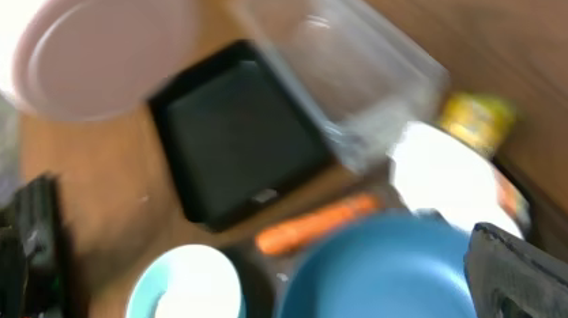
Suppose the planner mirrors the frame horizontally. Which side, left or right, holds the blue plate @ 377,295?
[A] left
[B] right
[A]
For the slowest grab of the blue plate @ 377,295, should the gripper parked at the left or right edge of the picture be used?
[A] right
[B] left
[B]
